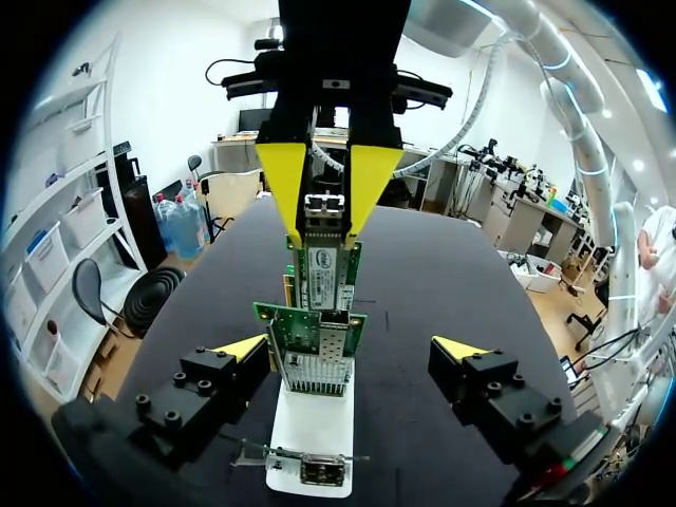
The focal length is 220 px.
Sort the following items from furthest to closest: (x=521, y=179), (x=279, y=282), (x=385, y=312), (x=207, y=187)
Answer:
(x=521, y=179), (x=207, y=187), (x=279, y=282), (x=385, y=312)

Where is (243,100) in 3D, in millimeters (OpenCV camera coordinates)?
(-1525, -2289, 2361)

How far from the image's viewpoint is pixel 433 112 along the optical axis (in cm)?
222.6

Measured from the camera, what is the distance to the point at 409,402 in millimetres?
208

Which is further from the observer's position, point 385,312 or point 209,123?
point 209,123

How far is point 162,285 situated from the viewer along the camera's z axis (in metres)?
0.565

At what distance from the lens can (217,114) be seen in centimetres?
196.8

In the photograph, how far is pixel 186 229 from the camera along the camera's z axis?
1.356m

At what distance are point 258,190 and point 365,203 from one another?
1415 millimetres

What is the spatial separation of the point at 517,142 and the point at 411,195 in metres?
1.790

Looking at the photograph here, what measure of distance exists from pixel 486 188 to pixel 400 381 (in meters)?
2.252

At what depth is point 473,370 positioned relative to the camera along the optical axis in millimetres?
68

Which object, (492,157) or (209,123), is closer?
(492,157)

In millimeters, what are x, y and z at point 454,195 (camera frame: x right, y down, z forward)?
(1301, -764, 2429)

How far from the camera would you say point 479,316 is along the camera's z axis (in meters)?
0.325

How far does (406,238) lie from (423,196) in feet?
7.641

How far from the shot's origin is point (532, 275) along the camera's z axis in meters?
1.442

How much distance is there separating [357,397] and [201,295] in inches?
10.84

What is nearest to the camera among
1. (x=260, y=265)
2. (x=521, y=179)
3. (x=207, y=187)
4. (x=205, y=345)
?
(x=205, y=345)

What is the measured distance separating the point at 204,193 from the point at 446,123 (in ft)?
9.125

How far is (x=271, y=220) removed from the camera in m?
0.506

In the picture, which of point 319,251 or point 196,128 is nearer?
point 319,251

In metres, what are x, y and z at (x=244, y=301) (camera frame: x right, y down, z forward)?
(-0.155, 0.064, 0.302)
